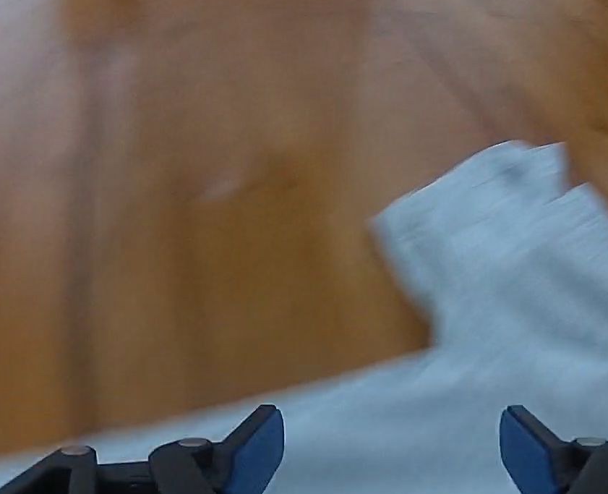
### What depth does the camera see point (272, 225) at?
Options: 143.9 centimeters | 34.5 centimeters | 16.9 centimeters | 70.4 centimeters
34.5 centimeters

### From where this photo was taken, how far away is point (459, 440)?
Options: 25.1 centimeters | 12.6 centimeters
25.1 centimeters

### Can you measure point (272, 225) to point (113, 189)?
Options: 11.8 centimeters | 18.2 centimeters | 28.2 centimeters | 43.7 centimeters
11.8 centimeters

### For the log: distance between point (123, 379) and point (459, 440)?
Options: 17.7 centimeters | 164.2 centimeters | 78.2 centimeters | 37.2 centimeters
17.7 centimeters

